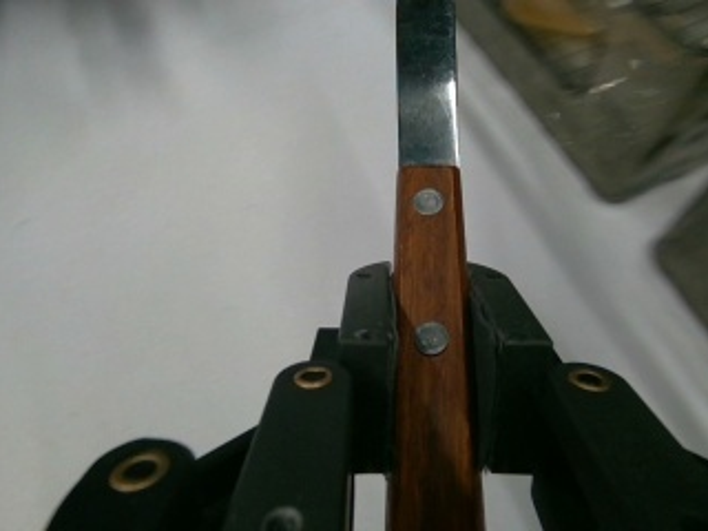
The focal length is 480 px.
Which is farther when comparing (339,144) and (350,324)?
(339,144)

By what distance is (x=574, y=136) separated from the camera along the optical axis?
19.0 centimetres

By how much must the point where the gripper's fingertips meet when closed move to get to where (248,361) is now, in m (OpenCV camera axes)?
(-0.053, 0.030, 0.071)

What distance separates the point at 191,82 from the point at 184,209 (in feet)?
0.263

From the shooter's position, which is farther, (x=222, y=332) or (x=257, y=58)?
(x=257, y=58)

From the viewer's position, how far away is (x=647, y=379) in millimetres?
160

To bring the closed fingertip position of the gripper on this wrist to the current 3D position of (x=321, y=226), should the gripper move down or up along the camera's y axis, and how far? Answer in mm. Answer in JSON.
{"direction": "up", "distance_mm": 23}

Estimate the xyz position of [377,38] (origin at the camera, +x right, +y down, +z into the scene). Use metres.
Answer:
(0.013, -0.120, 0.254)

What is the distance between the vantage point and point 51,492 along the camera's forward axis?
17.0 cm

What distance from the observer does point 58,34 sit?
0.947 ft

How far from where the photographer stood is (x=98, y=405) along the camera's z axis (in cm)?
18.2

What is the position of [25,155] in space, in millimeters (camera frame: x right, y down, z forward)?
(-164, -55, 247)

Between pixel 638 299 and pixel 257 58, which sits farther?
pixel 257 58

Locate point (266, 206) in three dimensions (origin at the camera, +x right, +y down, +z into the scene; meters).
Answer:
(-0.038, -0.026, 0.214)

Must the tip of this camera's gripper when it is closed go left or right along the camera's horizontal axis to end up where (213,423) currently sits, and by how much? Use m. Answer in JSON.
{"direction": "left", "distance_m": 0.064}

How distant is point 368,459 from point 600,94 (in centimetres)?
15.6

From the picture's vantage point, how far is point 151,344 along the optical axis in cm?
19.1

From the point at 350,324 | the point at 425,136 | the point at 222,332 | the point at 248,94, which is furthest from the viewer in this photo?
the point at 248,94

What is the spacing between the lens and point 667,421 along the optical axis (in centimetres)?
15.4

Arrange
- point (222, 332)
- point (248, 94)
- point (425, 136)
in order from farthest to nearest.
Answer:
1. point (248, 94)
2. point (222, 332)
3. point (425, 136)

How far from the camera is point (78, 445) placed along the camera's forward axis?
0.177 meters

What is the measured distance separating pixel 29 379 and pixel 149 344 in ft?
0.156

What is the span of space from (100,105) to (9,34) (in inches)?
3.83

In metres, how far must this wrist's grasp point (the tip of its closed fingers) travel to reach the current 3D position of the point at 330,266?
0.088

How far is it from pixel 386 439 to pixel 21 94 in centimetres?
29.6

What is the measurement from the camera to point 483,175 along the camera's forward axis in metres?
0.206

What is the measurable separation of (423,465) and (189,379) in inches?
5.24
